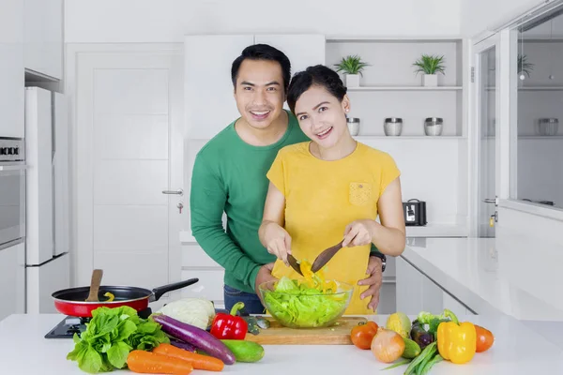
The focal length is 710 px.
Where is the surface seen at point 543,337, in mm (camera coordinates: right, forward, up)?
(684, 1840, -390)

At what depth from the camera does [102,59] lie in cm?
539

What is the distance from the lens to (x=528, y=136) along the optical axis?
4117 millimetres

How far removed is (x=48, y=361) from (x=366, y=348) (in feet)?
2.39

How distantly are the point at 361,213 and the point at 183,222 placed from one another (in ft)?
10.9

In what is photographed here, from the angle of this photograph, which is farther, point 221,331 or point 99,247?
point 99,247

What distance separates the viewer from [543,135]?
12.7 ft

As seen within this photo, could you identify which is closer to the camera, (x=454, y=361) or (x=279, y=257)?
(x=454, y=361)

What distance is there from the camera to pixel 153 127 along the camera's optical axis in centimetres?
542

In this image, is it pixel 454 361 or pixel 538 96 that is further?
pixel 538 96

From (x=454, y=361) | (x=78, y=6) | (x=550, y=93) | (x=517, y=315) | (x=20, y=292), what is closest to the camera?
(x=454, y=361)

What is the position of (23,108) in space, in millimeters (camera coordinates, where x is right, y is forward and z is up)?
(-1642, 4496, 506)

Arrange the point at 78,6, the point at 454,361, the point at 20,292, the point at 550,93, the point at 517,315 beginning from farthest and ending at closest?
the point at 78,6 > the point at 20,292 > the point at 550,93 > the point at 517,315 > the point at 454,361

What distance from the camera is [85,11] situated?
530 cm

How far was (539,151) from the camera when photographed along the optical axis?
156 inches

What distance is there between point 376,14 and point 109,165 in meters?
2.33

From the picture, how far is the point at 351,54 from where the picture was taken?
539 cm

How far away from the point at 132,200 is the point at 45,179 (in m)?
0.85

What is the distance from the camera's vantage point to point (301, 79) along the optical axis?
2182 mm

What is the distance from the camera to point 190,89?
490cm

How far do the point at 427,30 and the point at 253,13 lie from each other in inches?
51.5

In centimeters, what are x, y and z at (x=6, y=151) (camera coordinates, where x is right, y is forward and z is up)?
(-163, 417, 21)

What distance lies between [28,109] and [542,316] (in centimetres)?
356
